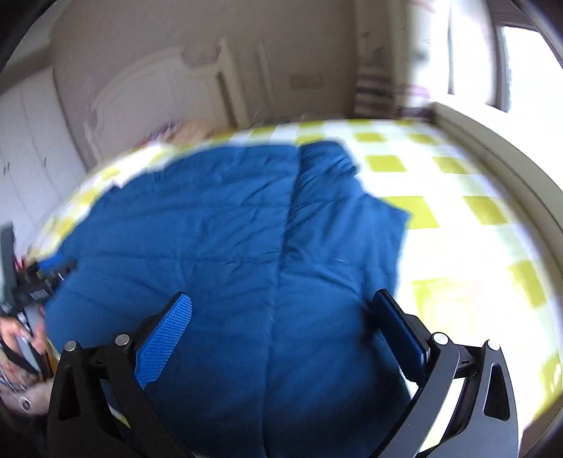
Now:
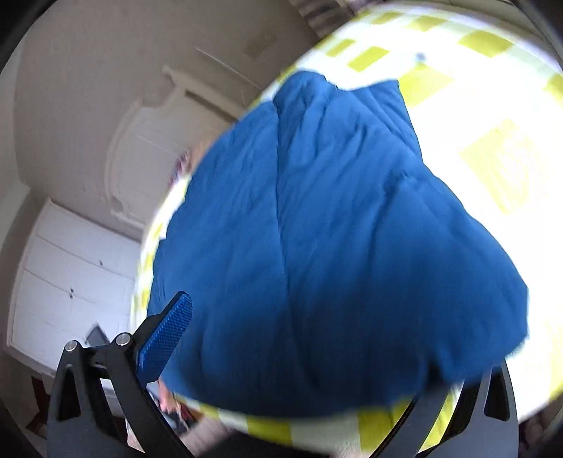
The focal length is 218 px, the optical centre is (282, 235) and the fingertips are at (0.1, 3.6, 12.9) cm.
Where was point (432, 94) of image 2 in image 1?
[417, 227]
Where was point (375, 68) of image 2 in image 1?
[388, 178]
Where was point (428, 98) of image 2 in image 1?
[412, 229]
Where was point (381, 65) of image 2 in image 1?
[393, 179]
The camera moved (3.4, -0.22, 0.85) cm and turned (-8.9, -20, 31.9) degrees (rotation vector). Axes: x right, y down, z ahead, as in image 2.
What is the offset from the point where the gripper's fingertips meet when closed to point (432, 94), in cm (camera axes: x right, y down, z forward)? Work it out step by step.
Same point in image 1: (417, 227)
Lens distortion: too large to triangulate
Estimated depth: about 12.1 cm
Right of the camera: about 12.7 cm
Down from the camera: about -11.9 cm
From the fingertips = (right, down, depth) - fingertips = (12.7, -11.9, 12.1) - (0.1, 3.6, 12.9) = (12.6, -15.5, -0.8) cm
Between the fingers? no
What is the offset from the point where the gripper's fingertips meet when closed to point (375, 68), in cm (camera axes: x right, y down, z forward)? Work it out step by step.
Same point in image 1: (388, 178)
Lens distortion: too large to triangulate
Estimated depth: about 17.8 cm
Right of the camera: about 10.8 cm
Down from the camera: about -19.2 cm
From the fingertips = (right, down, depth) - fingertips = (10.8, -19.2, 17.8) - (0.1, 3.6, 12.9) = (10.7, -22.8, 4.9) cm
Between the fingers? no
